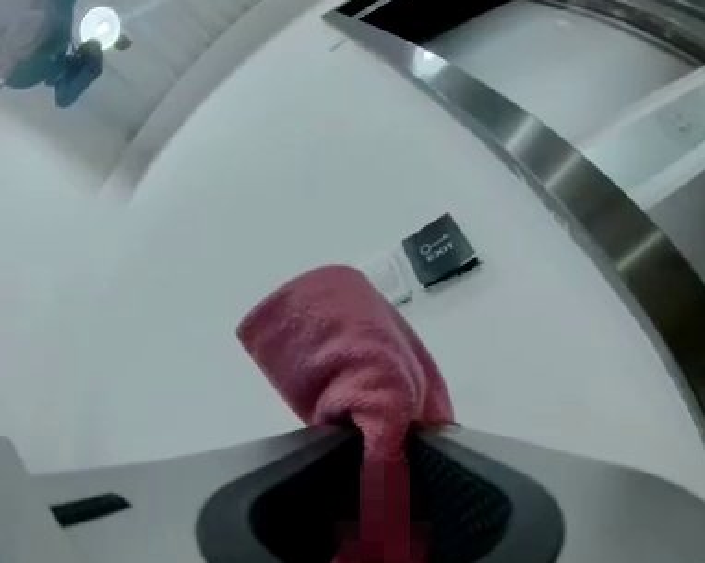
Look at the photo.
Which one is less deep in the scene, the red cloth at (342, 353) or pixel (617, 209)?
Answer: the red cloth at (342, 353)
For the log: distance between pixel (408, 307) and pixel (360, 32)?
Answer: about 857 mm
At what distance from the camera does pixel (408, 307) appear?
Answer: about 328 mm
How far is pixel (360, 32) from where the picture was taken?
Answer: about 669 mm
